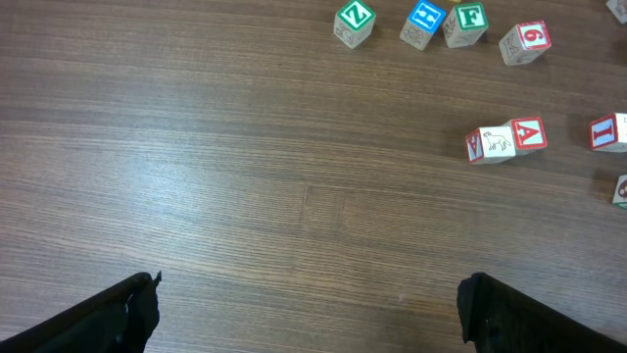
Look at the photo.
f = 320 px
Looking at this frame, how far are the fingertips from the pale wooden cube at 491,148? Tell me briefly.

Approximately 10.2 inches.

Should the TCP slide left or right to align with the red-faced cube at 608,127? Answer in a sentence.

Pretty sure it's right.

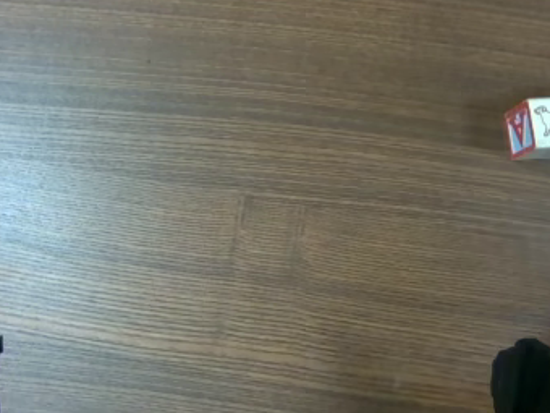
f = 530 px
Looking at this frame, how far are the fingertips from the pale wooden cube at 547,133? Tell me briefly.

Approximately 10.2 inches.

